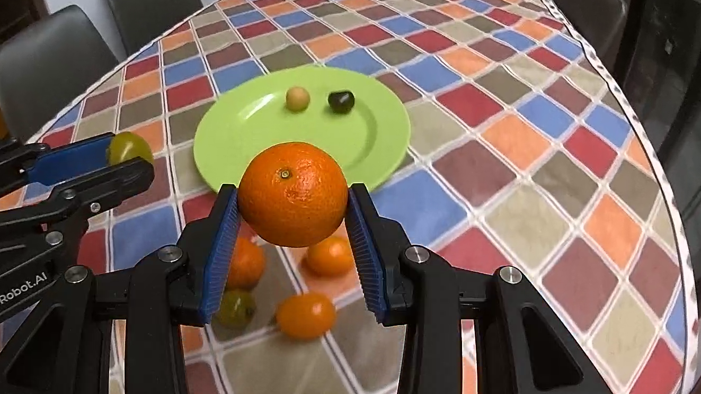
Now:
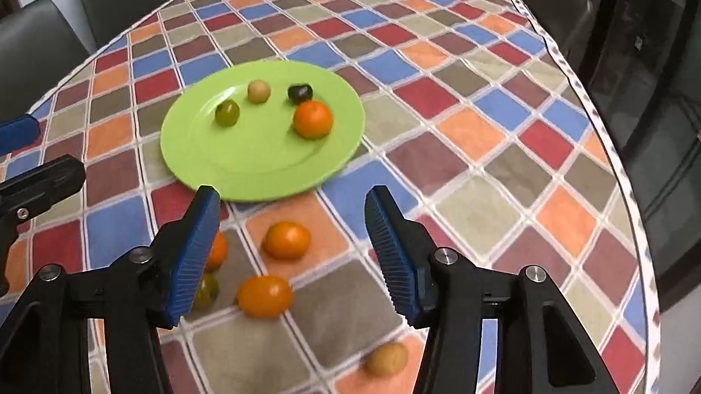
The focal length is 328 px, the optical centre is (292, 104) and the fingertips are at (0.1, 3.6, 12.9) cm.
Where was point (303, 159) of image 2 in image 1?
[347, 168]
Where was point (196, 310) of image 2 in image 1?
[228, 328]
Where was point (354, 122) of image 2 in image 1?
[398, 130]
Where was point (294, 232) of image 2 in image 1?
[338, 246]
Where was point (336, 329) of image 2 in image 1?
[381, 350]
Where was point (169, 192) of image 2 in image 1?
[202, 202]
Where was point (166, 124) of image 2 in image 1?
[200, 131]
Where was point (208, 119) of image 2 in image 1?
[244, 127]
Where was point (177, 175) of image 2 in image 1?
[211, 184]
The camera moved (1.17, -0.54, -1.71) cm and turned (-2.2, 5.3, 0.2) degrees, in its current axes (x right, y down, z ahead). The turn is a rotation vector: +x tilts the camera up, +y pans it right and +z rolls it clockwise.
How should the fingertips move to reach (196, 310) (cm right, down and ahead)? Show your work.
In image 1: (228, 328)
Lens distortion: too large to triangulate
Depth by eye ≈ 20.4 cm
Right of the camera ≈ -7.2 cm
Down from the camera ≈ 15.5 cm
Offset = (right, down, depth) - fingertips = (-7.2, 15.5, 20.4) - (0.1, 3.6, 12.9) = (-7.3, 11.9, 7.5) cm
Between the fingers? no
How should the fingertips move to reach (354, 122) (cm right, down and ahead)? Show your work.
In image 1: (398, 130)
Lens distortion: too large to triangulate
Depth by eye ≈ 33.2 cm
Right of the camera = (x - centre x) × depth / focal length = (354 - 292) × 33.2 / 328 = 6.3 cm
Down from the camera = (y - centre y) × depth / focal length = (122 - 104) × 33.2 / 328 = 1.8 cm
Offset = (right, down, depth) - fingertips = (6.3, 1.8, 33.2) - (0.1, 3.6, 12.9) = (6.2, -1.8, 20.3) cm
Between the fingers? no
